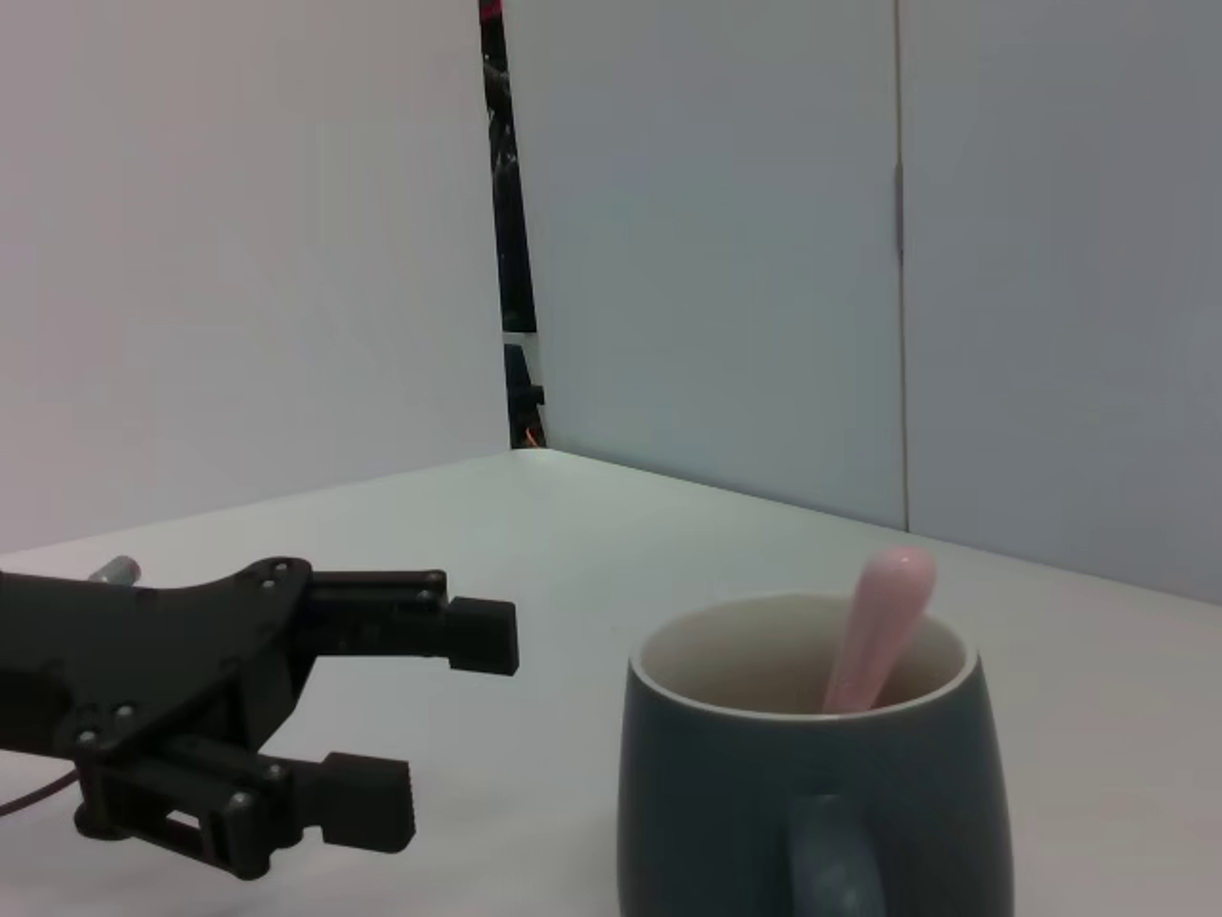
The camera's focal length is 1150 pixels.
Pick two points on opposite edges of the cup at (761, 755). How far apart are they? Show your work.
Actual size ≈ 8.4 cm
Edges: (621, 755), (999, 755)
Apparent size = 999 - 621 = 378 px
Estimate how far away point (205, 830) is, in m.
0.226
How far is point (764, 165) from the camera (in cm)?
68.2
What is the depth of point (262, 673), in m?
0.268
